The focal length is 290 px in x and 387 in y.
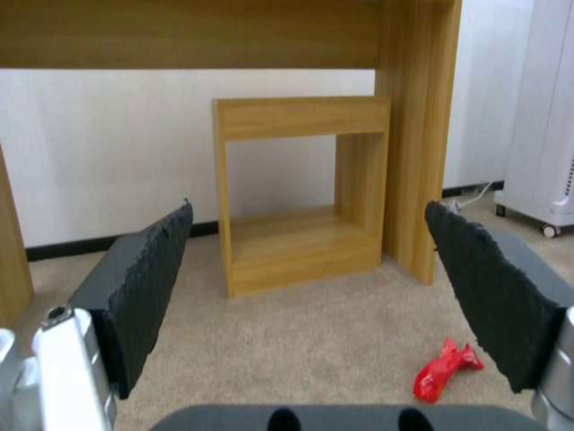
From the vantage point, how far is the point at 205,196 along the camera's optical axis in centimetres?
131.3

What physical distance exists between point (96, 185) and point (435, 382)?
1.285m

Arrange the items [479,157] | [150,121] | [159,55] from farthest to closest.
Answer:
[479,157] → [150,121] → [159,55]

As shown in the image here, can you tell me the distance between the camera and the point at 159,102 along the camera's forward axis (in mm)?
1182

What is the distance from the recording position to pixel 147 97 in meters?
1.166

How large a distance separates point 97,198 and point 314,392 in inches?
41.86

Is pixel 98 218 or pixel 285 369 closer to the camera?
pixel 285 369

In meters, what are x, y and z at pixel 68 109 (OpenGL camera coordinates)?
(-0.839, 0.309, -1.091)

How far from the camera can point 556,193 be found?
121.0 centimetres

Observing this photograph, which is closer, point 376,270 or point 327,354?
point 327,354

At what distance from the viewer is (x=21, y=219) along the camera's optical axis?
111.6cm

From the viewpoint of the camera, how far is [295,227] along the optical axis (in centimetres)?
115.6

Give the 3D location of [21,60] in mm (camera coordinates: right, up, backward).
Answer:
(-749, 330, -804)

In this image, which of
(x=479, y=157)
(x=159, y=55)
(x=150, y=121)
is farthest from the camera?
(x=479, y=157)

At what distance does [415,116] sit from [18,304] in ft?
4.354

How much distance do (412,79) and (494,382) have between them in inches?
27.28

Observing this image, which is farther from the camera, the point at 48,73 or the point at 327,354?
the point at 48,73

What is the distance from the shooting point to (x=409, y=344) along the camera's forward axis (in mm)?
749

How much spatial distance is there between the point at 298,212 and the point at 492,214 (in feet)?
3.435

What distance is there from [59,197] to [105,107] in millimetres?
329

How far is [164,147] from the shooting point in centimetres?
122.1

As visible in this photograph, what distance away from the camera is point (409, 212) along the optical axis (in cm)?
101.3

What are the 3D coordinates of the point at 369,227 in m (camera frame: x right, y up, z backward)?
(0.310, -0.032, -1.086)
